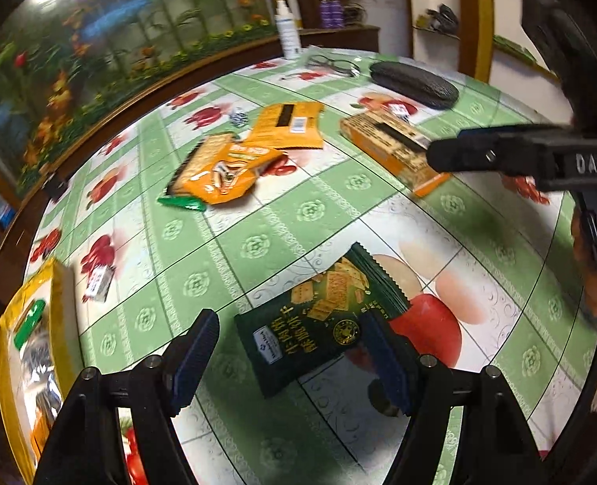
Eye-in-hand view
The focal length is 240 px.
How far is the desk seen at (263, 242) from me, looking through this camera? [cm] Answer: 17.4 cm
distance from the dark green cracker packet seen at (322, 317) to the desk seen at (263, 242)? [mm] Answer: 73 mm
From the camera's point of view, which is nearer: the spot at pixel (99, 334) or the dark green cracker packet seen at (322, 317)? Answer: the dark green cracker packet seen at (322, 317)
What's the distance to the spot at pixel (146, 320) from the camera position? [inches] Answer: 6.0 in
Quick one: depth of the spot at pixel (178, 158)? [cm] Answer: 27.3 cm
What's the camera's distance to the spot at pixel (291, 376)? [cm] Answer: 11.6 cm
